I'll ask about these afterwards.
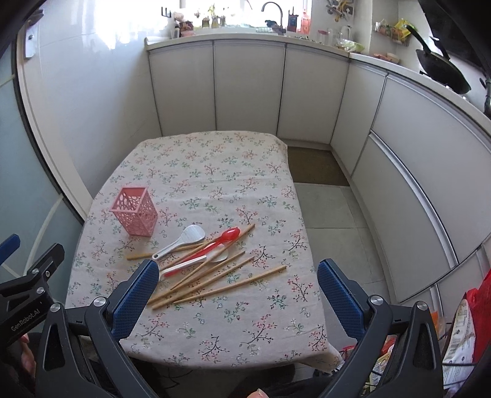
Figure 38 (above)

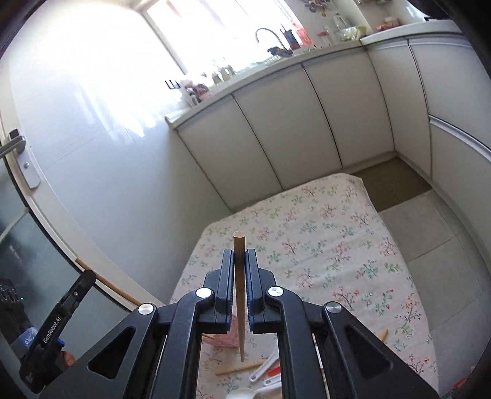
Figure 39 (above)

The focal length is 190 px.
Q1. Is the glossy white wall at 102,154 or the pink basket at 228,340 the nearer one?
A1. pink basket

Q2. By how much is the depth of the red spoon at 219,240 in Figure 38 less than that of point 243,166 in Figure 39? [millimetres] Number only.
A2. 717

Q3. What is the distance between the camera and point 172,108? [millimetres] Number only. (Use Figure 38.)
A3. 1066

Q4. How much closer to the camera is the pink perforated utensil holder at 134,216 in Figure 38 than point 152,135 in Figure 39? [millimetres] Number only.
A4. 487

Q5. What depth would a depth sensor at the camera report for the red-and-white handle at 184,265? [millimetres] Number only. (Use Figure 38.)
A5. 364

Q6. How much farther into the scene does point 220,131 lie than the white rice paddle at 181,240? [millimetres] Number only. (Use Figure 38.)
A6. 326

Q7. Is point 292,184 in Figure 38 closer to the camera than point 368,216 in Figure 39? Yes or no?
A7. no

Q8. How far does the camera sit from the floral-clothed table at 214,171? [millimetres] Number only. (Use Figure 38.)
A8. 590

